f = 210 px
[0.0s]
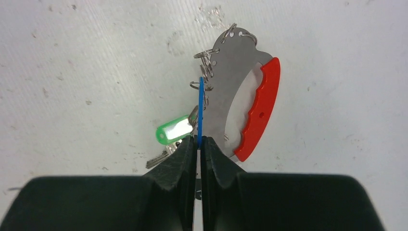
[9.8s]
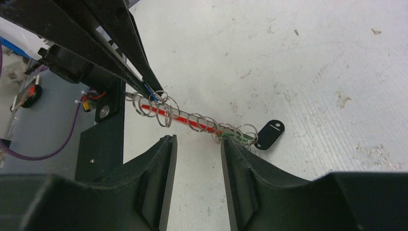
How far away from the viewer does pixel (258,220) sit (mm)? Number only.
60

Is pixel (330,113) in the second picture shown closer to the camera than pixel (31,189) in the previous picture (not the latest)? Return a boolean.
false

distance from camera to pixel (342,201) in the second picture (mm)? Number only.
31

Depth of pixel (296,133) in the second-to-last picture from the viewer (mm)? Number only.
241

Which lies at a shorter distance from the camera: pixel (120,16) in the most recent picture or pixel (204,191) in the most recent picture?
pixel (120,16) in the most recent picture

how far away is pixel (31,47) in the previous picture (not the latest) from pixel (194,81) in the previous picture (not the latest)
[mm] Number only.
166

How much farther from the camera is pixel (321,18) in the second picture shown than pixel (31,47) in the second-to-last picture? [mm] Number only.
85

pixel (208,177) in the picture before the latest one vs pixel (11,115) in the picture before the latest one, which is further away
pixel (11,115) in the picture before the latest one

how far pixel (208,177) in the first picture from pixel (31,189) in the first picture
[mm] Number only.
61

